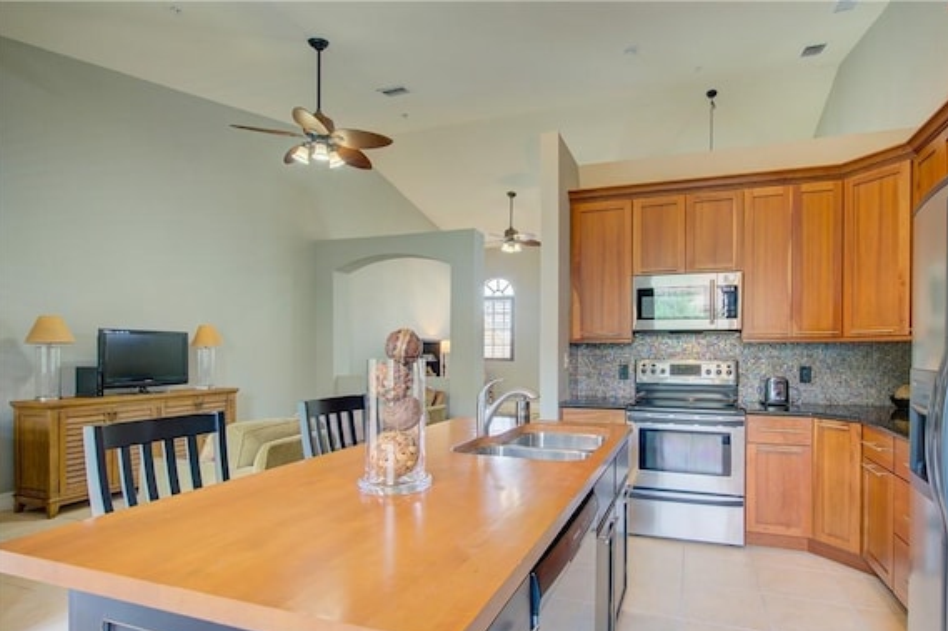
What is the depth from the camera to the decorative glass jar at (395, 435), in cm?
133.6
